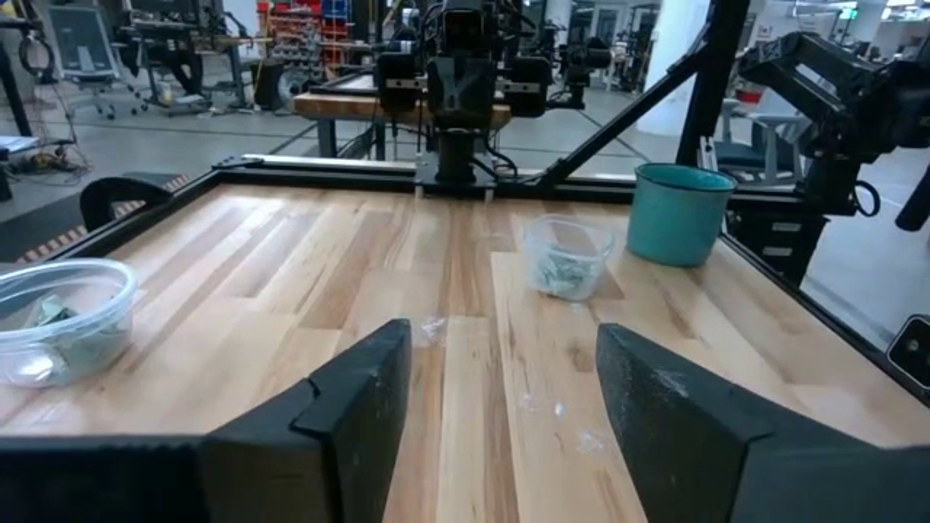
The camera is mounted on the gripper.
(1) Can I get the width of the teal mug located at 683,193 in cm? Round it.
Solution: 10 centimeters.
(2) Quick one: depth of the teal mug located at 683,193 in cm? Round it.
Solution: 51 centimeters.
